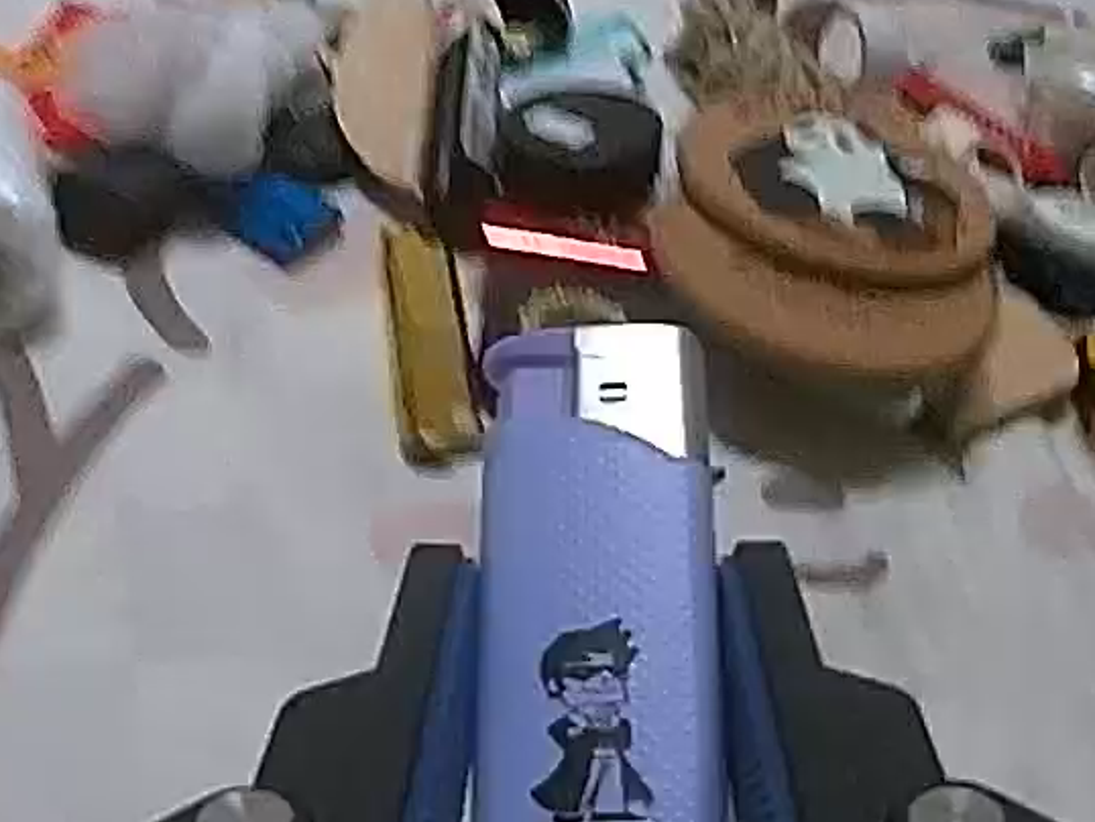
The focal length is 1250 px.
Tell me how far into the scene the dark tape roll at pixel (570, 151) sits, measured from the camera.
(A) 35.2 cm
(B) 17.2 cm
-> (A)
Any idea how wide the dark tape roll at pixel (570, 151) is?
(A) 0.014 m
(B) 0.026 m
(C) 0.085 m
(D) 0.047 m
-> (D)
